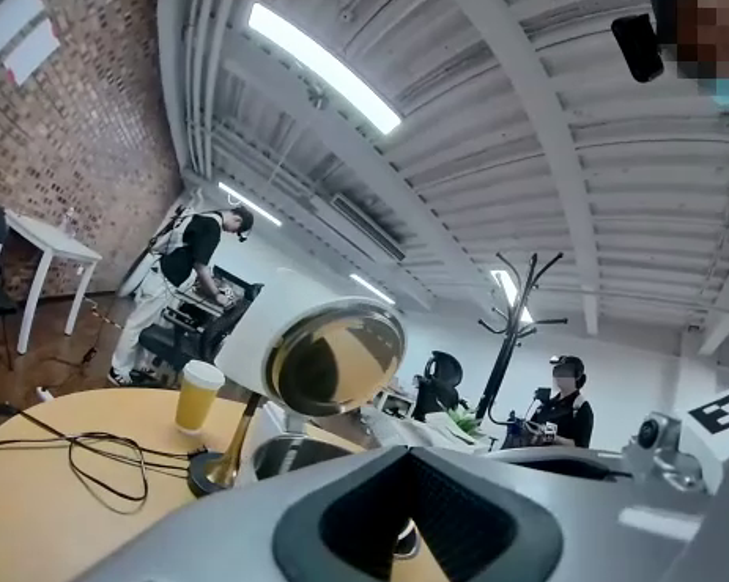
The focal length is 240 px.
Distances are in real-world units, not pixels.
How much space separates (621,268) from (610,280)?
302 millimetres

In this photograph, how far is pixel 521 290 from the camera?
852 mm

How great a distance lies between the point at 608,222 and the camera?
4.874 ft

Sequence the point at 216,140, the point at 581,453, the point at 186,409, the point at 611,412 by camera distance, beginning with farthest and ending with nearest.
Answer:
the point at 216,140 → the point at 611,412 → the point at 186,409 → the point at 581,453

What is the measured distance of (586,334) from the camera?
8.504ft

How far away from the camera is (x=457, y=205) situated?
2546mm

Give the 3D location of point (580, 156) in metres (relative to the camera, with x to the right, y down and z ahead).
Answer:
(1.540, -1.100, 1.272)

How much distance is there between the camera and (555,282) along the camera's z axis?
8.671 ft

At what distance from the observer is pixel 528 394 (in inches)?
110.14

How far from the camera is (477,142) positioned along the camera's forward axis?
1742 millimetres

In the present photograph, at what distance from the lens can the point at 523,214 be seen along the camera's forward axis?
2107mm

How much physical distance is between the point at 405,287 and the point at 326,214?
79.45 inches

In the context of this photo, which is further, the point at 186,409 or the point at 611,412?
the point at 611,412

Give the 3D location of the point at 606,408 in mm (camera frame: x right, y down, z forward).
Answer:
(3190, 1454, 1922)

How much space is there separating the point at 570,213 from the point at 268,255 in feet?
15.610

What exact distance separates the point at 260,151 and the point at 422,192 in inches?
91.66

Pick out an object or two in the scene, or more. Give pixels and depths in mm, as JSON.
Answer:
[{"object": "paper cup", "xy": [199, 397], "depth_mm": 410}]

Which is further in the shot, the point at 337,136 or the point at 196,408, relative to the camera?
the point at 337,136
